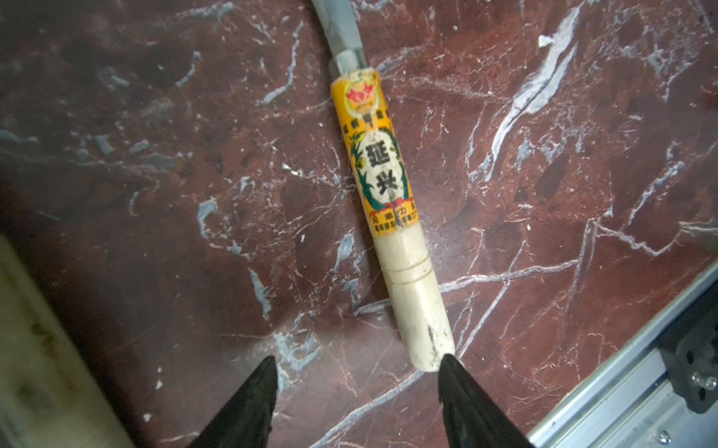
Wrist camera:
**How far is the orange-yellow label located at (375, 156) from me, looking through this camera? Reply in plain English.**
The distance from the camera to the orange-yellow label located at (375, 156) is 10.3 cm.

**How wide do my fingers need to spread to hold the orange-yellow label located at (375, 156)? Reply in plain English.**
The physical width of the orange-yellow label located at (375, 156) comes out to 2.1 cm.

